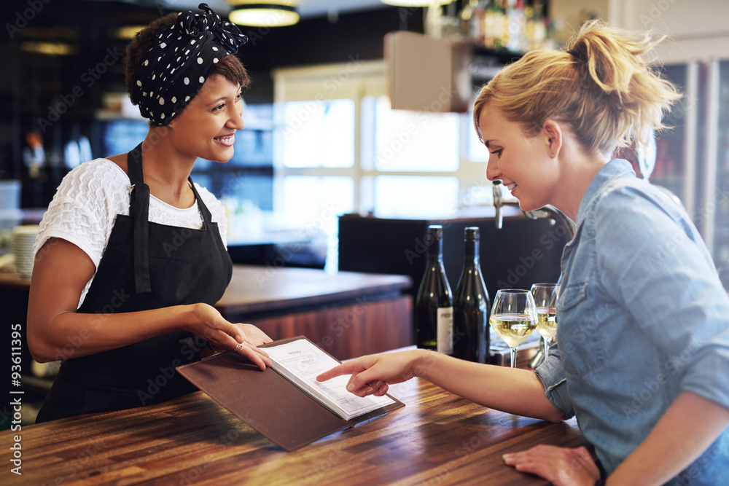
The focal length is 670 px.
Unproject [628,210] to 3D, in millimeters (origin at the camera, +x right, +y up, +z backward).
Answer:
(387, 47, -990)

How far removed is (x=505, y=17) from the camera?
13.3 feet

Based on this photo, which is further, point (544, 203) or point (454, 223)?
point (454, 223)

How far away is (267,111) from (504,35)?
3.96 meters

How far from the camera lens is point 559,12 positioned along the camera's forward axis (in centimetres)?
477

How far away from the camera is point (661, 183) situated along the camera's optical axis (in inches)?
172

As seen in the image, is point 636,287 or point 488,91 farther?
point 488,91

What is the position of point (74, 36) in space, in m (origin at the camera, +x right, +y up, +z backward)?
(-2.58, 1.84, -6.01)

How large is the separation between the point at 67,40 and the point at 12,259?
139 inches

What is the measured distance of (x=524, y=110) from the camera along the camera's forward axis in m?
1.19

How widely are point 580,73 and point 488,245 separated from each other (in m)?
2.06

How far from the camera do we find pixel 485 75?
12.3ft

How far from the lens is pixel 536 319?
1.45 m

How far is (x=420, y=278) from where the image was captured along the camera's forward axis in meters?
3.29

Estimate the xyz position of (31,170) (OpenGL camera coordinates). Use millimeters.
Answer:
(-2798, 613, -5668)

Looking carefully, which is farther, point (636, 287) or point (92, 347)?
point (92, 347)

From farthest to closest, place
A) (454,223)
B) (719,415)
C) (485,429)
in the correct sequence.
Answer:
(454,223)
(485,429)
(719,415)

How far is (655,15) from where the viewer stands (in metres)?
4.33

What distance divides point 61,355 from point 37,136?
501 cm

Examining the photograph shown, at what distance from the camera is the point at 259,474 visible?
39.3 inches

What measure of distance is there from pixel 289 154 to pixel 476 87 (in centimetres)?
425

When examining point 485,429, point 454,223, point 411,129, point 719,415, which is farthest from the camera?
point 411,129

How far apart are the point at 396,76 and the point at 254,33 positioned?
16.8ft
